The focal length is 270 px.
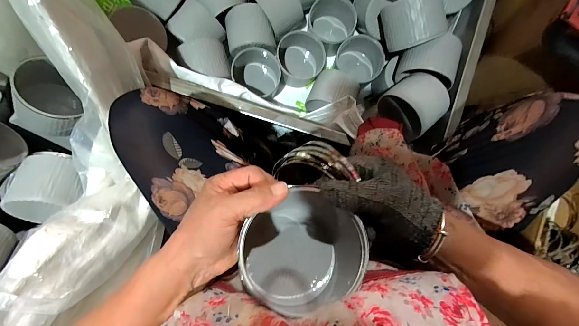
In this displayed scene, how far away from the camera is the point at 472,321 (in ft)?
0.57

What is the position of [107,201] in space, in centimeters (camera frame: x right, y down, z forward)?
(-25.7, 5.4, 38.5)

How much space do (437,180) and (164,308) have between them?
0.34m

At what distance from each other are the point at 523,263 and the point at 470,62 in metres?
0.42

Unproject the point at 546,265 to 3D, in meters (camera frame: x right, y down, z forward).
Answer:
(0.231, 0.092, 0.245)

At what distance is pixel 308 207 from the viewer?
0.32 metres

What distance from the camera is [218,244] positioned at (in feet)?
0.72

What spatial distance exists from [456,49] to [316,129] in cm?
31.2

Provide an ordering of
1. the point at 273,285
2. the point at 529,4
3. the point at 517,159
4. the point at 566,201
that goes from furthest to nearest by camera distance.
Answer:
1. the point at 566,201
2. the point at 529,4
3. the point at 517,159
4. the point at 273,285

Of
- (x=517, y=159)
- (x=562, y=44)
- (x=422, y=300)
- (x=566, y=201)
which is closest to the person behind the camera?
(x=422, y=300)

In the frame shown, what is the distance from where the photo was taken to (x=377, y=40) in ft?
1.93

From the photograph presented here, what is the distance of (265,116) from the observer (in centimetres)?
50.3

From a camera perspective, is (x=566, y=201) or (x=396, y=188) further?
(x=566, y=201)

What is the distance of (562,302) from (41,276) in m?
0.51

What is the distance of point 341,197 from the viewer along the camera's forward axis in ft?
0.78

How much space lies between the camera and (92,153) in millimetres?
404

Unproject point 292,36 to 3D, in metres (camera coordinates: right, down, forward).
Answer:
(0.006, -0.277, 0.595)

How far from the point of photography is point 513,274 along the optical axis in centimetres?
23.8

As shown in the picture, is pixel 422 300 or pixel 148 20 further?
pixel 148 20

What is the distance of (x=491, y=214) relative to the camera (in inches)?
13.17

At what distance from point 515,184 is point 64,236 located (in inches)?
21.07

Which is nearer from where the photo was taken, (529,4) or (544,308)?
(544,308)

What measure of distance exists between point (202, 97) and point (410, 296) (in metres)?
0.45
